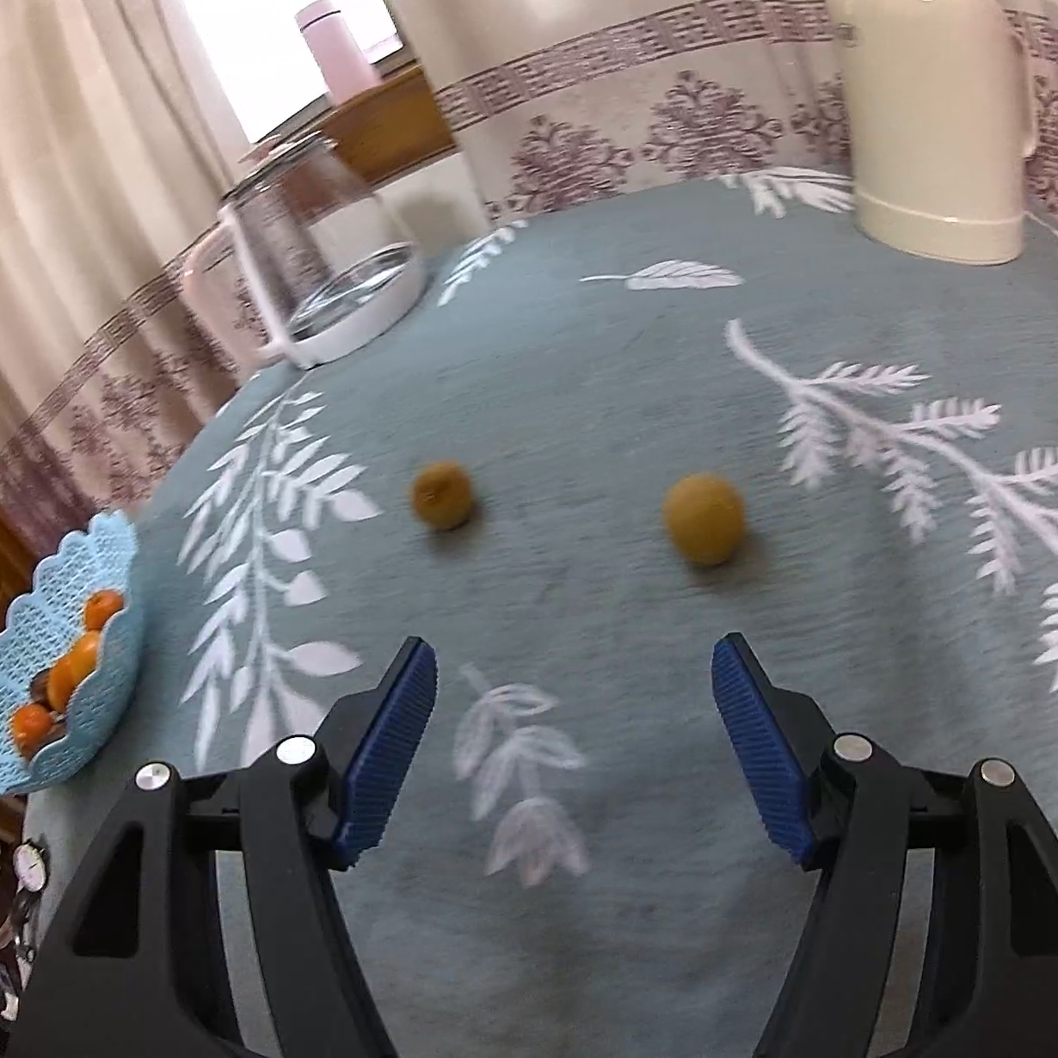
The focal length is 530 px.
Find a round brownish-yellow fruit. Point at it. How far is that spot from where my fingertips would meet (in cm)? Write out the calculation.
Where the fingertips would meet: pixel (579, 652), depth ≈ 12.9 cm
Round brownish-yellow fruit: pixel (705, 516), depth ≈ 15.2 cm
Forward = object depth - fingertip depth = 15.2 - 12.9 = 2.3 cm
Right of the fingertips ≈ 3.7 cm
Down from the fingertips ≈ -3.4 cm
Distance = √(forward² + right² + down²) = √(2.3² + 3.7² + (-3.4)²) = 5.5 cm
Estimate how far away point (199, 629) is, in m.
0.229
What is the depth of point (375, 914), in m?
0.113
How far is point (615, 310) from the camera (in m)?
0.284
